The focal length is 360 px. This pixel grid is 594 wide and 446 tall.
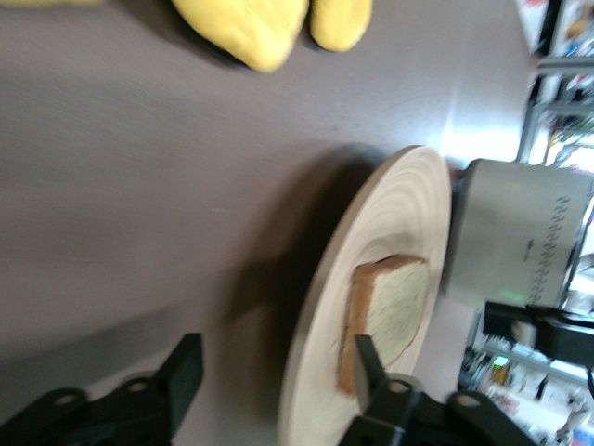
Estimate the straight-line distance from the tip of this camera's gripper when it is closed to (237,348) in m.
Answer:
0.043

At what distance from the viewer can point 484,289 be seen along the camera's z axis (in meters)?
0.477

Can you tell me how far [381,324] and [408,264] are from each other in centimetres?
5.0

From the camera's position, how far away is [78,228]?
11.9 centimetres

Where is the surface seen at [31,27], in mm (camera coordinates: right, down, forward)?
(-73, -54, 97)

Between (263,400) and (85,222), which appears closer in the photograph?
(85,222)

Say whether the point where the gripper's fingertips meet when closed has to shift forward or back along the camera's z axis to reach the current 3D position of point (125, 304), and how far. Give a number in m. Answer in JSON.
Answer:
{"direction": "back", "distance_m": 0.025}

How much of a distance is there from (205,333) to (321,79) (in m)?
0.152

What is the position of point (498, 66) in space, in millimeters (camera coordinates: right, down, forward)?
(312, -251, 558)

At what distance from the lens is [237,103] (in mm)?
161

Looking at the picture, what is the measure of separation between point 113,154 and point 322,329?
12.8cm

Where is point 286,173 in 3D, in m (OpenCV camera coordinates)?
(-0.008, -0.030, 0.201)

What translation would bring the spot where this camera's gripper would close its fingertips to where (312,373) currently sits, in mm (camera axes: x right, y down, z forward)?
(17, 15, 26)

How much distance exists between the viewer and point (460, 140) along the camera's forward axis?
47.2 centimetres

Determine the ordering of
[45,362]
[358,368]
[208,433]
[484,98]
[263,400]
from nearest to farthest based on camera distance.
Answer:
[45,362] < [358,368] < [208,433] < [263,400] < [484,98]

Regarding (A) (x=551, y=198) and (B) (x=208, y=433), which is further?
(A) (x=551, y=198)

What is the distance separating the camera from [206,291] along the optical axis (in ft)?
0.566

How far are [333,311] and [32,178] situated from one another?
15.3 cm

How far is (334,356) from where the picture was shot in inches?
8.93

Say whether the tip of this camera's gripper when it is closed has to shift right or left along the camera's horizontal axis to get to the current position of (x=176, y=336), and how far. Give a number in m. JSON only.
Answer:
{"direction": "left", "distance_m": 0.045}

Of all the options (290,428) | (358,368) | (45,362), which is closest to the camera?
(45,362)

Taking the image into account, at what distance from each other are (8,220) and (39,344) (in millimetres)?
43

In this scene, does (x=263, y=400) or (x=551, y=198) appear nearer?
(x=263, y=400)

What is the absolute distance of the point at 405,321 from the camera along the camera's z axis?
0.297 metres

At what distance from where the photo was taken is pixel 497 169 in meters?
0.460

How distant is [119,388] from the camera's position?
11.2cm

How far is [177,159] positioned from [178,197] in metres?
0.016
